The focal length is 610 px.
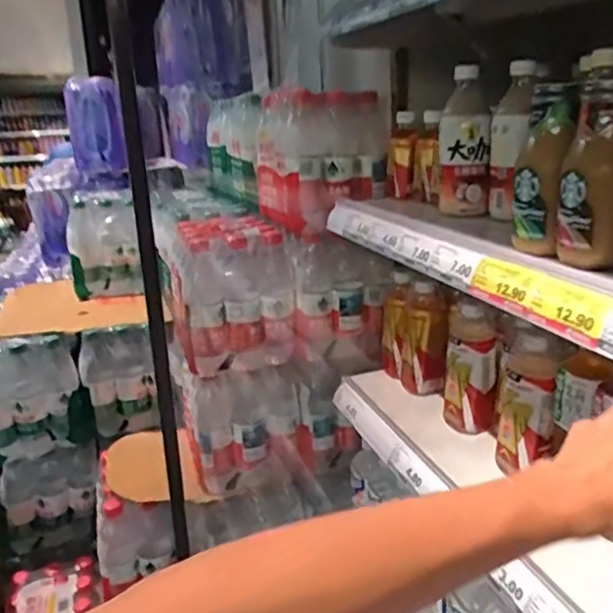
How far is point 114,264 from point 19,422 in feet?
1.577

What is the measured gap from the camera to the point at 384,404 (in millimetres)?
1081

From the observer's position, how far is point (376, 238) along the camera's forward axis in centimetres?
80.7

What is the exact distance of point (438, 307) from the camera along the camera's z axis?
954 mm

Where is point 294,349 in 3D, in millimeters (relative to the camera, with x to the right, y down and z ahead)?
(-19, 76, 1095)

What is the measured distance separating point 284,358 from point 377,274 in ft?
0.750

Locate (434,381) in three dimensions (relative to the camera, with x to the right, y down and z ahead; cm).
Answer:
(21.2, 12.3, 99.9)

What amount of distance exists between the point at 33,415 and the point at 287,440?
1.846 feet

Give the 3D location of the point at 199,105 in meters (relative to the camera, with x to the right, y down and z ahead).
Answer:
(-0.299, -0.567, 1.756)

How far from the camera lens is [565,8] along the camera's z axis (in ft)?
2.433

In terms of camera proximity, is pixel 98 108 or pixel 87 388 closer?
pixel 87 388

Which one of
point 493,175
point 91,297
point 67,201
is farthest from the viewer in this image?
point 67,201

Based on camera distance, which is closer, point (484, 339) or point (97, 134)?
point (484, 339)

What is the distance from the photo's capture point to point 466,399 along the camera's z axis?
848 mm

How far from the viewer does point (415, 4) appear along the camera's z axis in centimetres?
63.8

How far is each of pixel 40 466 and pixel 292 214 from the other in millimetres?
816

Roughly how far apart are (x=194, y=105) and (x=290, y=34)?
2.175 ft

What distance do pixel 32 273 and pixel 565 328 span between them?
5.963 ft

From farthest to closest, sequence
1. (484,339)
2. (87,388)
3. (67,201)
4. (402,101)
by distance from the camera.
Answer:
1. (67,201)
2. (87,388)
3. (402,101)
4. (484,339)

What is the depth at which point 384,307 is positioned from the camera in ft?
3.497

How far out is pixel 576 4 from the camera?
733 millimetres

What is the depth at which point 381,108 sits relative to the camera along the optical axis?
106.4 centimetres

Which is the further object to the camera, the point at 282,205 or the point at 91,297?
the point at 91,297
